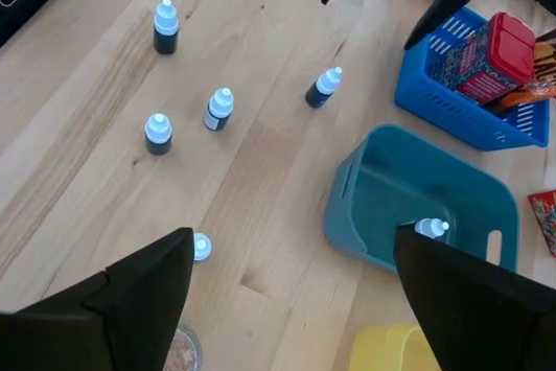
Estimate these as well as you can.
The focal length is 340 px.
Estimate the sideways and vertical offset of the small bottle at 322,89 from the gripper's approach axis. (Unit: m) Right 0.038 m, up 0.031 m
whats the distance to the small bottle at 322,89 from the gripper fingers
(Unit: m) Approximately 0.215 m
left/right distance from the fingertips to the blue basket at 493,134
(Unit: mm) Right 212 mm
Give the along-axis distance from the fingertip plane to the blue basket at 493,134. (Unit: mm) Approximately 231 mm
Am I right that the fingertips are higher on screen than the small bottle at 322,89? No
